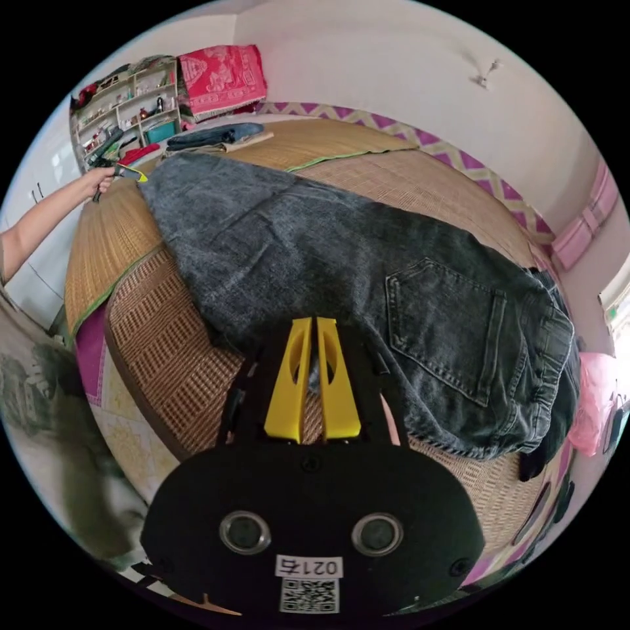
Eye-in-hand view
### the depth at pixel column 418, row 270? In inches, please. Number only.
8.8

### Compute the depth of pixel column 188, row 442 in camera coordinates. In inches, please. Number only.
5.3

### Which is closer: pixel column 287, row 212, pixel column 211, row 249?
pixel column 211, row 249

### Say the depth of pixel column 374, row 223. In inches, please. Number only.
10.2

### Is pixel column 443, row 252 nearer than 14 in to the camera or not? (Y/N)
Y.

### What's the camera's distance to pixel column 203, row 386? In inches, please. Number only.
6.4

### Between pixel column 418, row 270 and pixel column 443, row 252, what's the distance? In inches, please. Number only.
2.4

